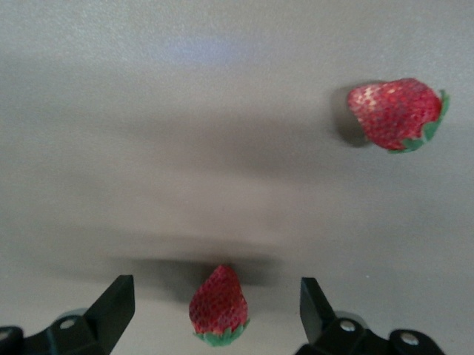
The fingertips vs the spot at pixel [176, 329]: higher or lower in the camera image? In the camera image, the fingertips appear higher than the spot at pixel [176, 329].
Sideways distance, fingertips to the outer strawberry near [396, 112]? Approximately 7.4 centimetres right.
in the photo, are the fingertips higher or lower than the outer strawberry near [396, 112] The fingertips are lower in the photo.
